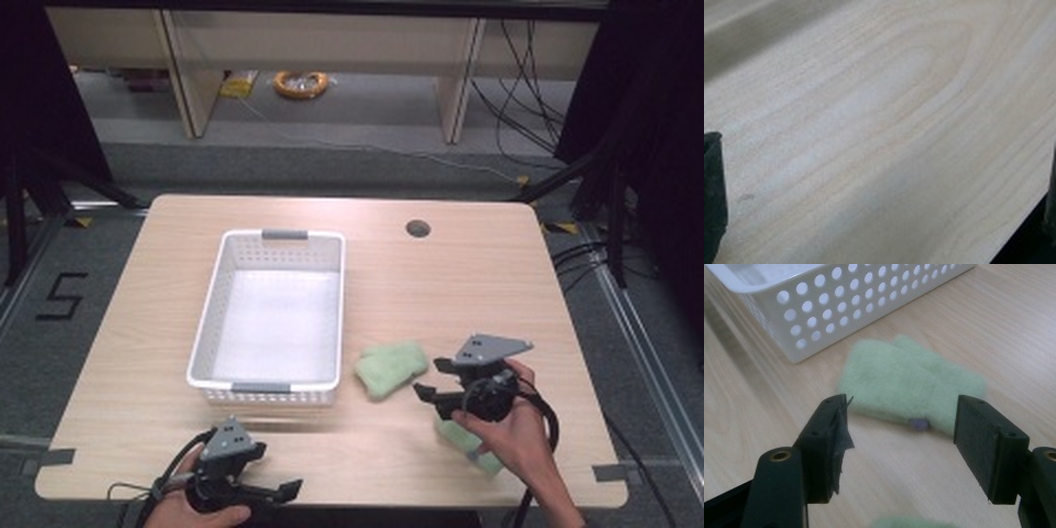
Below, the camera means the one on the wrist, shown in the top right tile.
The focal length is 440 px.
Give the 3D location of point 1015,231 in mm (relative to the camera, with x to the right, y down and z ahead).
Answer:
(41, 30, 136)

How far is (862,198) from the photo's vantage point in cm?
12.4

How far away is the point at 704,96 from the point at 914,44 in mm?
76

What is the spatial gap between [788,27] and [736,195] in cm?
6.1

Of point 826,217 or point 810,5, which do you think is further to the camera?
point 810,5

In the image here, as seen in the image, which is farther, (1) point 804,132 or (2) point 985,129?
(2) point 985,129

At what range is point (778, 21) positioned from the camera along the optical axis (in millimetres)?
144

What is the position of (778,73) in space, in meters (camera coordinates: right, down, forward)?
(-0.032, -0.019, 0.134)

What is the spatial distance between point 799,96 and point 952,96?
0.178 feet

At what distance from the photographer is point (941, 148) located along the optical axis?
0.463ft

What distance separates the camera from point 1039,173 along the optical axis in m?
0.150

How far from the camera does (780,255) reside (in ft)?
0.360

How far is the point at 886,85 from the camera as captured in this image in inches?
5.75

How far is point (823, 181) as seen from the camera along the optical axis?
0.123 metres

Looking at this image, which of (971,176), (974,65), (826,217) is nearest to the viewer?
(826,217)

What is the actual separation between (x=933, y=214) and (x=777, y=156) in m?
0.048

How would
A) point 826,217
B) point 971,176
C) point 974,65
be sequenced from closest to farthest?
point 826,217, point 971,176, point 974,65

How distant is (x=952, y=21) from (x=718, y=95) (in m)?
0.095

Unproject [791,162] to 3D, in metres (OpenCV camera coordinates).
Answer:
(-0.025, 0.009, 0.122)

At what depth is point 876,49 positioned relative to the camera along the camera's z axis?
152 mm

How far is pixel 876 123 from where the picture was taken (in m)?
0.138

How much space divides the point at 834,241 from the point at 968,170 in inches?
1.98

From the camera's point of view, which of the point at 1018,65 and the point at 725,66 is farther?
the point at 1018,65
